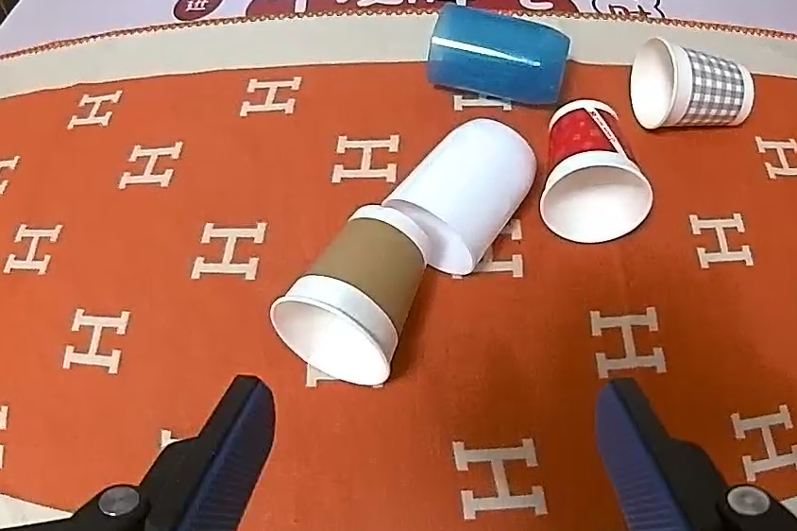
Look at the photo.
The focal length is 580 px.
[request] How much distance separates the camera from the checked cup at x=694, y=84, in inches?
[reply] ~16.1 in
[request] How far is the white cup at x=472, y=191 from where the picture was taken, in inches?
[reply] ~13.9 in
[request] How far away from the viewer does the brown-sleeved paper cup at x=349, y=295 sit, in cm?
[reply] ~29.8 cm
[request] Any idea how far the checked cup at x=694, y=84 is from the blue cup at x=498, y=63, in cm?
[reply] ~15.5 cm
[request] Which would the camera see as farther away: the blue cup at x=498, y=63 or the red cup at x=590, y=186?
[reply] the blue cup
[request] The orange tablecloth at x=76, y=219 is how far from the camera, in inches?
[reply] ~15.8 in
